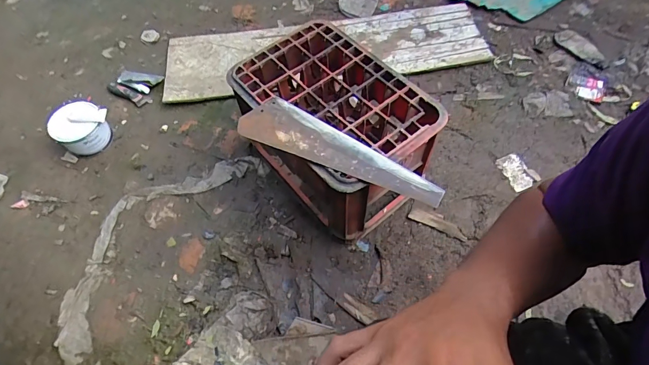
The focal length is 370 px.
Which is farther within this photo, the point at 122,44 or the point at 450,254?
the point at 122,44

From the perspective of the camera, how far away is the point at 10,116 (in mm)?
877

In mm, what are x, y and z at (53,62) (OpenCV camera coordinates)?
(-678, -299, 932)

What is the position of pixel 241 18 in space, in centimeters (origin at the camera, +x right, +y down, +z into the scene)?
(-21.6, -42.6, 96.8)

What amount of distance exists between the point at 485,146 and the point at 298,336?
22.87 inches

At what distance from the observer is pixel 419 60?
3.033ft

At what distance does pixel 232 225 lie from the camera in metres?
0.850

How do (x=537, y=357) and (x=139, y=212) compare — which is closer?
(x=537, y=357)

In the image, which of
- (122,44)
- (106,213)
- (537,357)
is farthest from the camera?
(122,44)

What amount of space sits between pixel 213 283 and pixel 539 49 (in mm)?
922

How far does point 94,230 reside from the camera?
2.709ft

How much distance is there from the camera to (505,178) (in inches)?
32.14

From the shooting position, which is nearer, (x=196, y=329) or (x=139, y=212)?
(x=196, y=329)

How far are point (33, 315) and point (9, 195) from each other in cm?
28.2

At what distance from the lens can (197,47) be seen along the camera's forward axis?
3.181ft

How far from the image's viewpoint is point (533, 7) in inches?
35.30

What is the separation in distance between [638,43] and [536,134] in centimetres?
32.4

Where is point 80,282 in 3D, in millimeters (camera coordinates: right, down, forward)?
(-503, 207, 772)

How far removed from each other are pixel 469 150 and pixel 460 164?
0.040 metres

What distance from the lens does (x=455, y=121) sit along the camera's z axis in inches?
34.75

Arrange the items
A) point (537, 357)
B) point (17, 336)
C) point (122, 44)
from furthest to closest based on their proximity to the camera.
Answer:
point (122, 44) > point (17, 336) > point (537, 357)

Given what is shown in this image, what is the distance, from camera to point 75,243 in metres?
0.808

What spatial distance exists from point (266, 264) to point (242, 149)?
28.5 cm
